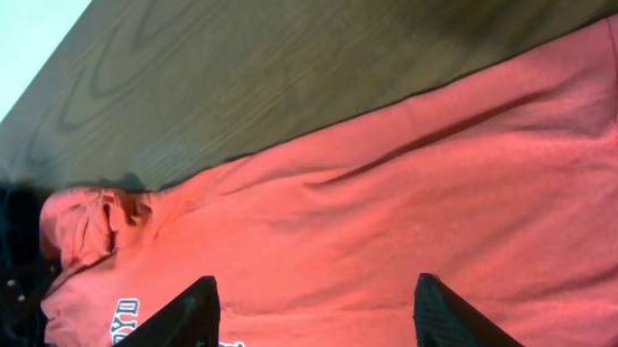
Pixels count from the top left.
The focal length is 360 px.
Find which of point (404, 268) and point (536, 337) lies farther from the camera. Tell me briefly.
Probably point (404, 268).
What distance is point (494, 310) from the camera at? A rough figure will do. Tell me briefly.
Maybe 23 cm.
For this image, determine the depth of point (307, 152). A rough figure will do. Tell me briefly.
The camera is 30 cm from point (307, 152).
